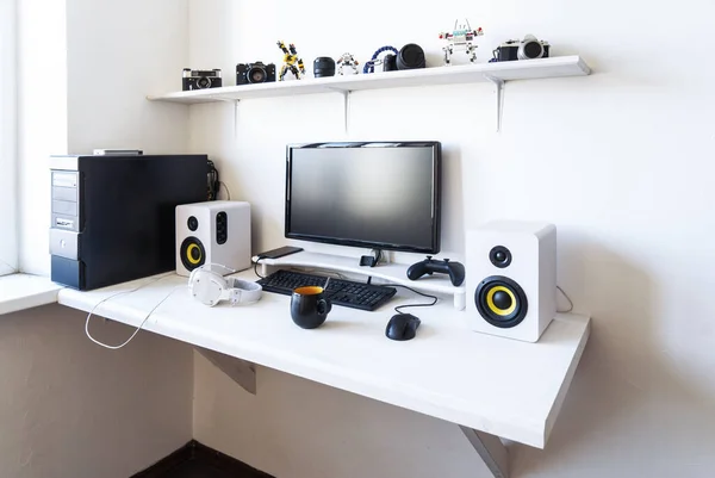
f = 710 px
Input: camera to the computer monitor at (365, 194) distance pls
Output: Approximately 221 centimetres.
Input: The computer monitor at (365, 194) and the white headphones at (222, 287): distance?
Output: Approximately 53 centimetres.
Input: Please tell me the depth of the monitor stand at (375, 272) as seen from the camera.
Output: Approximately 214 centimetres.
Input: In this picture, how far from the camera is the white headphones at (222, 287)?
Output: Approximately 203 centimetres.
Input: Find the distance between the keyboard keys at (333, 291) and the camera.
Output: Approximately 210 centimetres.
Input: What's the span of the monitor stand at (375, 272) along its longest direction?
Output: Approximately 66 centimetres.
